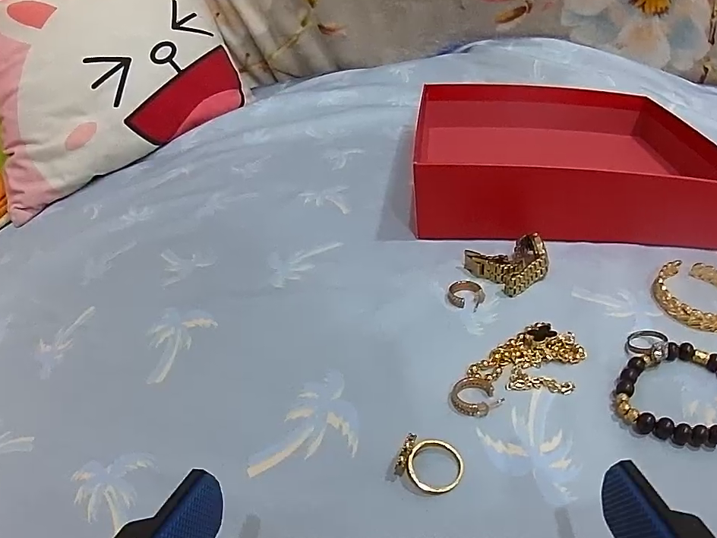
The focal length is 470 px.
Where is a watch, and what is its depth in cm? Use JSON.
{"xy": [511, 268], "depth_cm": 24.0}
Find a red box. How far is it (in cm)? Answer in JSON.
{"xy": [583, 207], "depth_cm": 25.9}
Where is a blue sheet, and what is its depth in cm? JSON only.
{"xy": [105, 310], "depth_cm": 24.7}
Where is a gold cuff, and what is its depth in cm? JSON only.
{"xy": [701, 295], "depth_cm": 23.0}
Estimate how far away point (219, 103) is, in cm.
52.3
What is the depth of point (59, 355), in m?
0.22
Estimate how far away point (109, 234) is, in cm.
32.9
